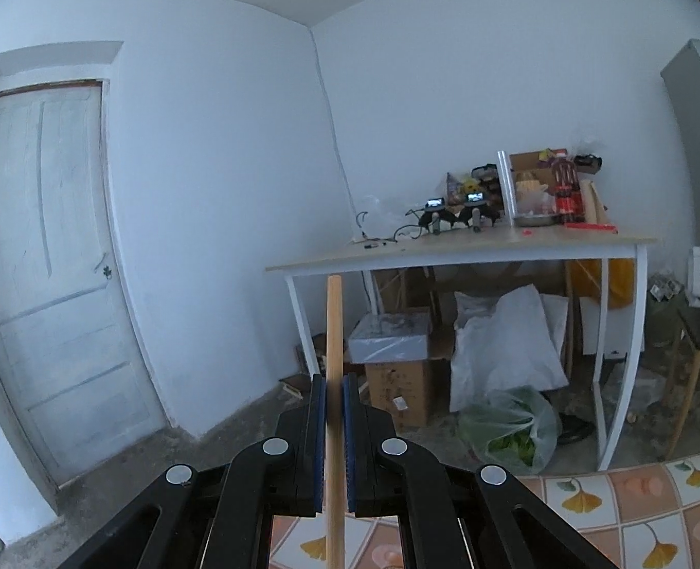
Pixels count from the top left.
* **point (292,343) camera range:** 1.858 m
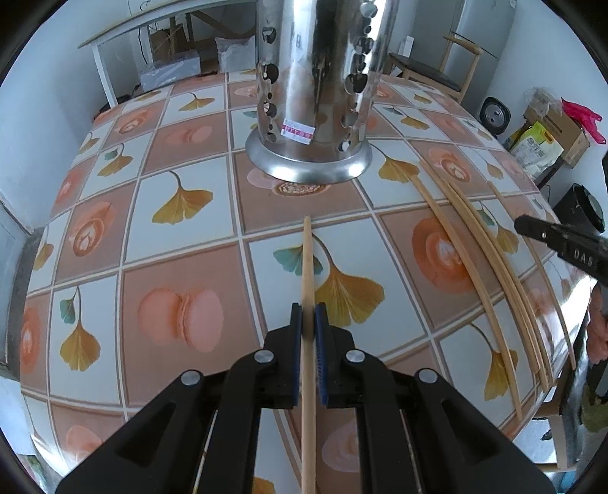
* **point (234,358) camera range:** 0.114 m
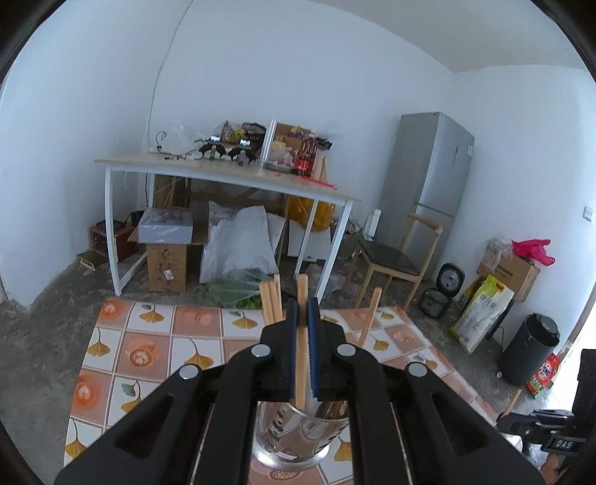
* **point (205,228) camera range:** 1.260 m
